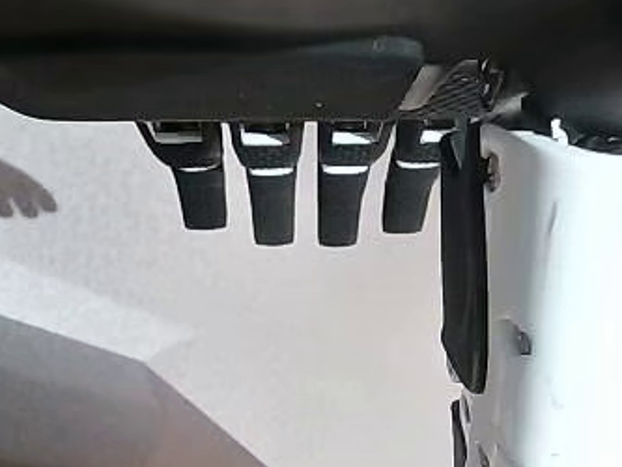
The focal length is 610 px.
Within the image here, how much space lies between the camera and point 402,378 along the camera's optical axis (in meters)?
0.883

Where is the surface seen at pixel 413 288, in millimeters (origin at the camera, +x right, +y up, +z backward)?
(151, -82, -890)

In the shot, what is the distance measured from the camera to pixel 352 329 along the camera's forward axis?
2.646ft

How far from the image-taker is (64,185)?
1.800 feet

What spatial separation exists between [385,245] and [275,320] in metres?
0.212

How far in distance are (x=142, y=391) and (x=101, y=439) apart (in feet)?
0.506

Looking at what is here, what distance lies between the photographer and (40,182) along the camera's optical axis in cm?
53.4

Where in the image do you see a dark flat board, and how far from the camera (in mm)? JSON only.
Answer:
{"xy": [75, 462], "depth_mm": 271}

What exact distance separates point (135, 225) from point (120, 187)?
0.038m

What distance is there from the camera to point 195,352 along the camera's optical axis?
0.645 metres

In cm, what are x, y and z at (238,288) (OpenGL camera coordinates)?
(-8.3, -6.3, -68.2)

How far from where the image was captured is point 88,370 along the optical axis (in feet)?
1.483

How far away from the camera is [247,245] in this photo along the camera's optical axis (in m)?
0.688

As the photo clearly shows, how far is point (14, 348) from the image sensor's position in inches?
16.69
